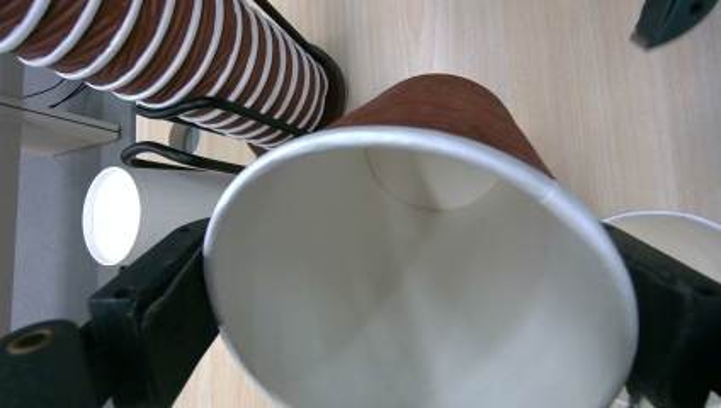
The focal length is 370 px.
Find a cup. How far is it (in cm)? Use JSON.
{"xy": [419, 283], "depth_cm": 12.1}
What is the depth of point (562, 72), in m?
0.237
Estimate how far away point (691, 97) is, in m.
0.207
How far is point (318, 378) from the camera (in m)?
0.088
